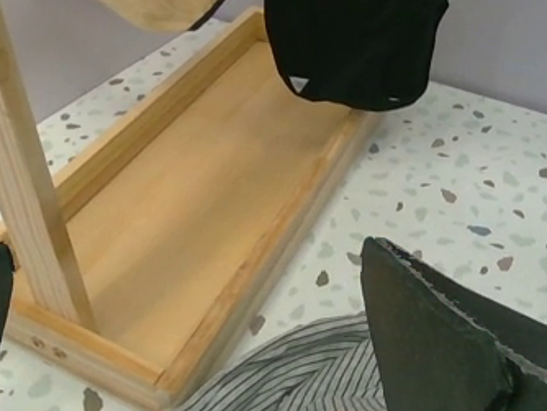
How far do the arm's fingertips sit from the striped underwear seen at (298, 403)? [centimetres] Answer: 35.3 cm from the fingertips.
